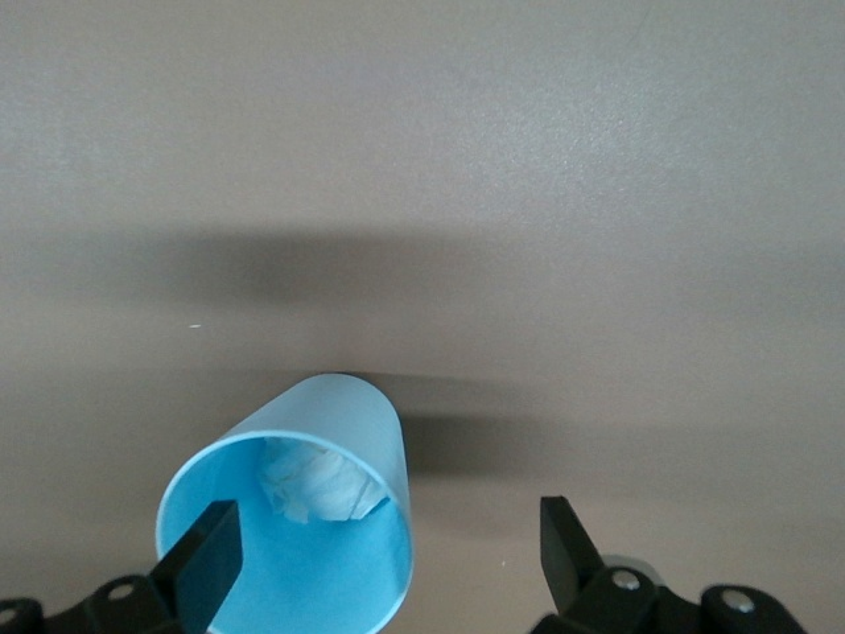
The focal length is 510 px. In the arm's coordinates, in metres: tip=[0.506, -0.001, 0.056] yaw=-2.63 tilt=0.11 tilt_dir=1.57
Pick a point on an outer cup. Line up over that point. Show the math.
Outer cup: pixel (318, 575)
Where the gripper would land: (404, 437)
Offset right in the picture ≈ -0.028 m
Offset up in the picture ≈ -0.034 m
Picture right, in the arm's axes = (cos(yaw), sin(yaw)) = (cos(-2.63), sin(-2.63)) = (-0.872, -0.490)
Picture up, in the arm's axes = (-sin(yaw), cos(yaw)) = (0.490, -0.872)
Move = offset right × picture right + offset up × picture up = -0.028 × (-0.872, -0.490) + (-0.034) × (0.490, -0.872) = (0.008, 0.043) m
Target = tip + move = (0.506, -0.001) + (0.008, 0.043) = (0.514, 0.042) m
Length of the move = √(0.008² + 0.043²) = 0.044 m
Lined up already (within 0.02 m)? 0.044 ≥ 0.02, so no
